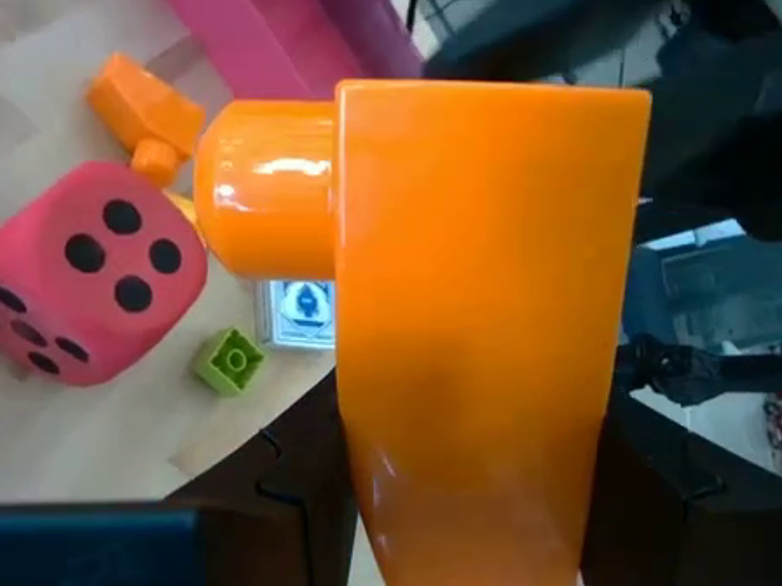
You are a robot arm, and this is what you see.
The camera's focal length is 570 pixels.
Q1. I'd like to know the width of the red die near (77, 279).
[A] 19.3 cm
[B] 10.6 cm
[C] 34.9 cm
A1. B

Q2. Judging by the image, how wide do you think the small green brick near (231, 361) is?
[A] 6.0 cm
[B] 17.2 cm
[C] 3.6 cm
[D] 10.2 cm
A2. C

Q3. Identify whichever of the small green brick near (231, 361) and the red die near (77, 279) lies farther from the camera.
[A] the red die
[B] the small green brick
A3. B

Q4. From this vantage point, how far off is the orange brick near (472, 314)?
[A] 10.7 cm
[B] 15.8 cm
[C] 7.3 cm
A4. C

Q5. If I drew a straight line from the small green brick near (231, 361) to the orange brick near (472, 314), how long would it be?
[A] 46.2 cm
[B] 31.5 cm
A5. B

